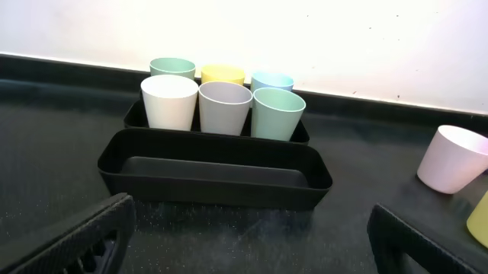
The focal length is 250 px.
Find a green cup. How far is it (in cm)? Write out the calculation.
Location: (268, 113)
Endpoints: (252, 111), (299, 116)
Span in pixels = √((299 - 252)² + (116 - 111)²) = 47 px
Physical span ≈ 7.0 cm
Depth = focal length × physical span / span in pixels = 250 × 7.0 / 47 = 37.2 cm
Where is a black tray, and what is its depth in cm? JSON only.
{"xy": [173, 166], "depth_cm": 34.0}
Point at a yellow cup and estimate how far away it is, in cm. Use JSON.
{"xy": [216, 72], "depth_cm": 46.7}
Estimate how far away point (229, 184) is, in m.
0.28
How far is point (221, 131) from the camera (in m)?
0.36
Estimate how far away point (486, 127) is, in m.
0.60
